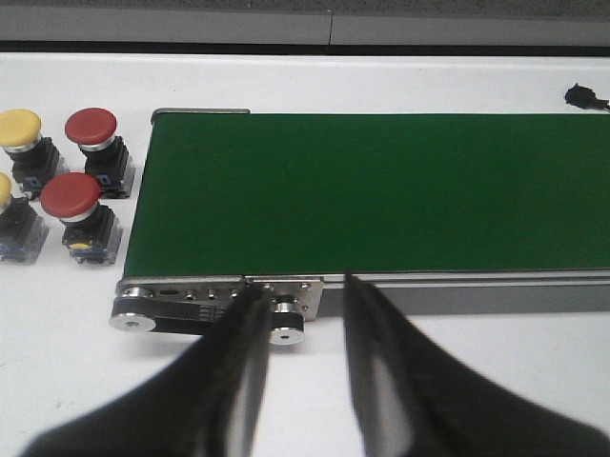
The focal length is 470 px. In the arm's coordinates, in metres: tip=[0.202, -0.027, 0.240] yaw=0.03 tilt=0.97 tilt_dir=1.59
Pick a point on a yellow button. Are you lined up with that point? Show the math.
Yellow button: pixel (20, 124)
Spot straight below the gripper: below the picture
Error right in the picture ≈ -0.215 m
Error up in the picture ≈ 0.223 m
Picture right, in the arm's axes = (cos(yaw), sin(yaw)) = (cos(0.03), sin(0.03)) = (1.000, 0.030)
Picture up, in the arm's axes = (-sin(yaw), cos(yaw)) = (-0.030, 1.000)
Move = error right × picture right + error up × picture up = -0.215 × (1.000, 0.030) + 0.223 × (-0.030, 1.000) = (-0.222, 0.217) m
Target = tip + move = (0.202, -0.027) + (-0.222, 0.217) = (-0.020, 0.190) m
Distance to move = √((-0.222)² + 0.217²) = 0.310 m
Lined up (within 0.02 m)? 0.310 ≥ 0.02, so no
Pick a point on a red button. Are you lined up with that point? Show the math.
Red button: pixel (91, 126)
Spot straight below the gripper: below the picture
Error right in the picture ≈ -0.161 m
Error up in the picture ≈ 0.223 m
Picture right, in the arm's axes = (cos(yaw), sin(yaw)) = (cos(0.03), sin(0.03)) = (1.000, 0.030)
Picture up, in the arm's axes = (-sin(yaw), cos(yaw)) = (-0.030, 1.000)
Move = error right × picture right + error up × picture up = -0.161 × (1.000, 0.030) + 0.223 × (-0.030, 1.000) = (-0.168, 0.218) m
Target = tip + move = (0.202, -0.027) + (-0.168, 0.218) = (0.034, 0.191) m
Distance to move = √((-0.168)² + 0.218²) = 0.275 m
Lined up (within 0.02 m)? 0.275 ≥ 0.02, so no
